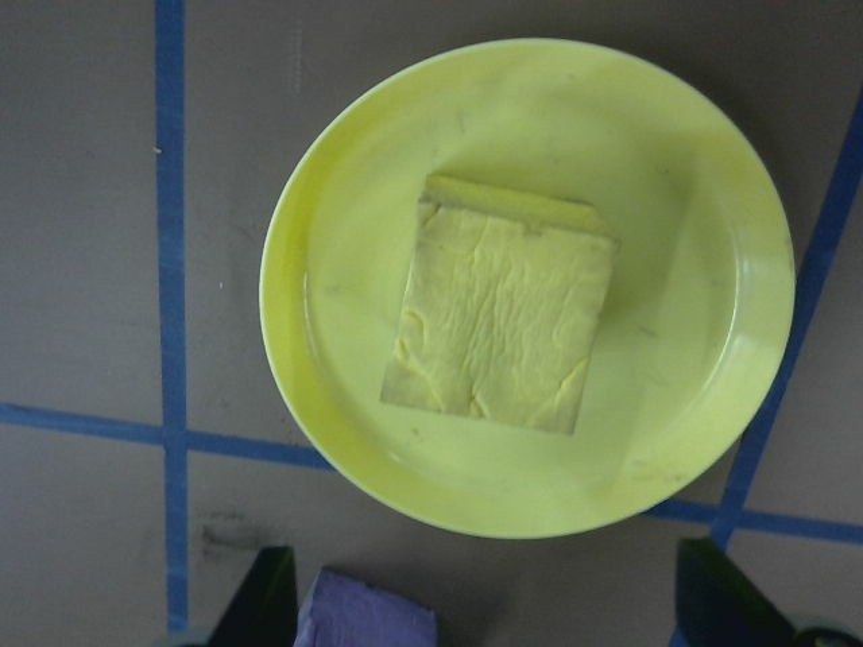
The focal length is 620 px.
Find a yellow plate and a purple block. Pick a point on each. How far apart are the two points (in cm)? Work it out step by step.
Yellow plate: at (553, 117), depth ~ 21.0 cm
Purple block: at (345, 612), depth ~ 26.9 cm
Gap across the image ~ 21.0 cm
Depth gap = 26.9 - 21.0 = 5.9 cm
Total distance = sqrt(gap across the image**2 + depth gap**2) = sqrt(21.0**2 + 5.9**2) = 21.8 cm
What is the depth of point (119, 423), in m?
0.265
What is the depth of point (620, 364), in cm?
24.2
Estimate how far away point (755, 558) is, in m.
0.273
